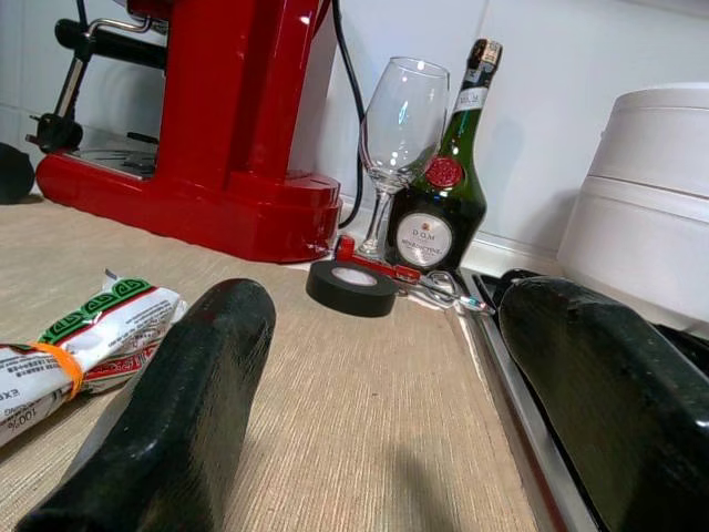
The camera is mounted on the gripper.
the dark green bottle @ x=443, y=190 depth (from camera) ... 44.9 cm.
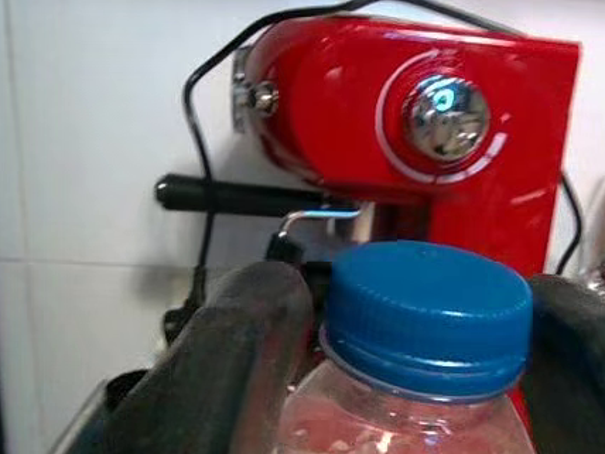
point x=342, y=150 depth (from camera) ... 33.2 cm.
